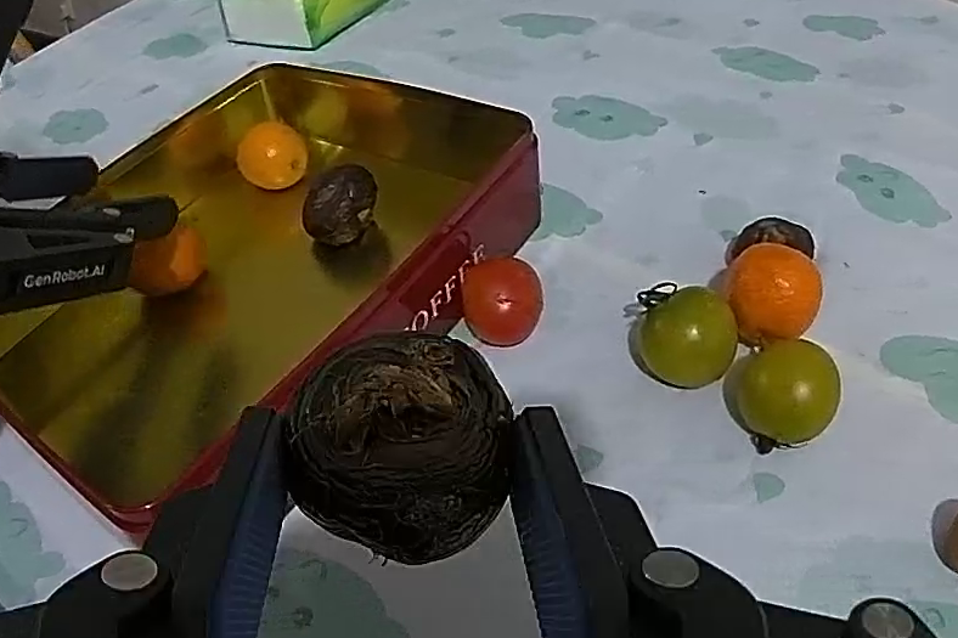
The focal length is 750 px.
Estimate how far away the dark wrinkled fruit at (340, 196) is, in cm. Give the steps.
Actual size ~ 3.8 cm
Edges: (330, 244), (347, 165)
Apparent size = sqrt((347 - 330)**2 + (244 - 165)**2) = 81 px
Depth = focal length * actual size / apparent size = 750 * 3.8 / 81 = 35.2 cm
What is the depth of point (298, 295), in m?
0.330
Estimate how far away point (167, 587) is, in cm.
7.6
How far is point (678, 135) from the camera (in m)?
0.383
